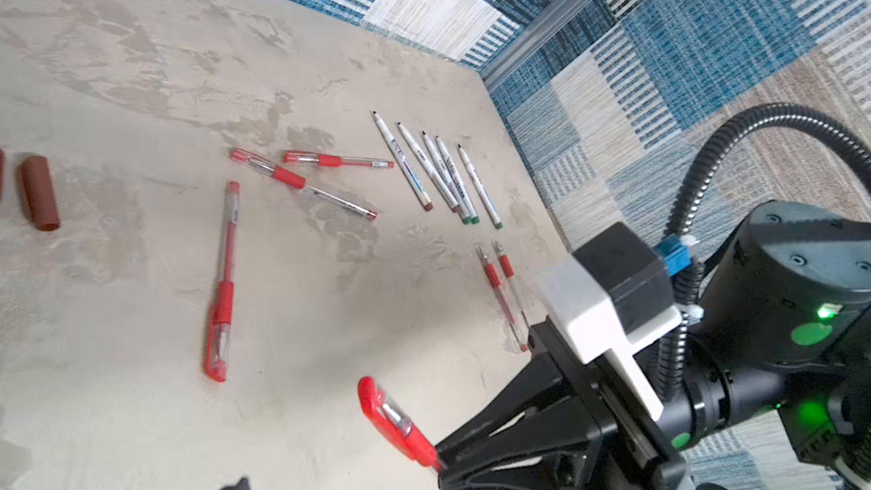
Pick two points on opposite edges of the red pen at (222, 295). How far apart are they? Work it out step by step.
True size ≈ 15.0 cm
Edge pixels: (214, 379), (233, 181)
Size in the image = √((233 - 214)² + (379 - 181)²) = 199 px
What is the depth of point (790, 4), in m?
0.617
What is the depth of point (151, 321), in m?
0.275
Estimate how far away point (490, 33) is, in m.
0.804
